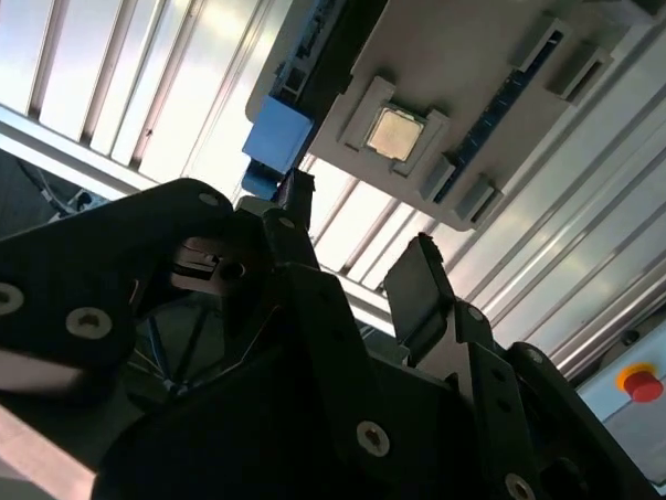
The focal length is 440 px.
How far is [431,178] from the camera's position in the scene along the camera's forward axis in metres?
0.34

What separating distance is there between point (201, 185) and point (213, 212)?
0.01 m

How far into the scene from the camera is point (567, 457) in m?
0.10

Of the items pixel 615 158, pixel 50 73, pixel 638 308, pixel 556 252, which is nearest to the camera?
pixel 50 73

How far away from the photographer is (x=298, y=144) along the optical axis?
0.585ft

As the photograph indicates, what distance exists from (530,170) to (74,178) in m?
0.37

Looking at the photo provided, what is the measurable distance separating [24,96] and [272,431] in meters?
0.37

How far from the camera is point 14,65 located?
31.2cm

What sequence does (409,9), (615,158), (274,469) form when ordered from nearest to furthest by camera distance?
(274,469) → (409,9) → (615,158)

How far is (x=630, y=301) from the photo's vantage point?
42.2 centimetres

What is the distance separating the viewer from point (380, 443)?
2.65 inches

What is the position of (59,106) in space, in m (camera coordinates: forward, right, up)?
(0.327, -0.208, 0.109)

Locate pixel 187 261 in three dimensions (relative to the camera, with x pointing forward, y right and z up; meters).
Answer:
(0.102, -0.034, -0.003)

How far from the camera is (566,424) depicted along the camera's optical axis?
0.10 meters

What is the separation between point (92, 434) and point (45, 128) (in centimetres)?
35.2

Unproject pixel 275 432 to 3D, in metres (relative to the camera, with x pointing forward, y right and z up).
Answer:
(0.069, -0.009, -0.029)

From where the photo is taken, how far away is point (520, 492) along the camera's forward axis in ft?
0.23

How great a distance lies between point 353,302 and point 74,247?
358 millimetres

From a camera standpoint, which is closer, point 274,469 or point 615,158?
point 274,469

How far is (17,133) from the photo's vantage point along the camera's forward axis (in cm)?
33.8

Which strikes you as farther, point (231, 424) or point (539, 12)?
point (539, 12)

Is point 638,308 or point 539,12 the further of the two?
point 638,308

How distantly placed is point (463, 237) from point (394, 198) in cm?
7.4
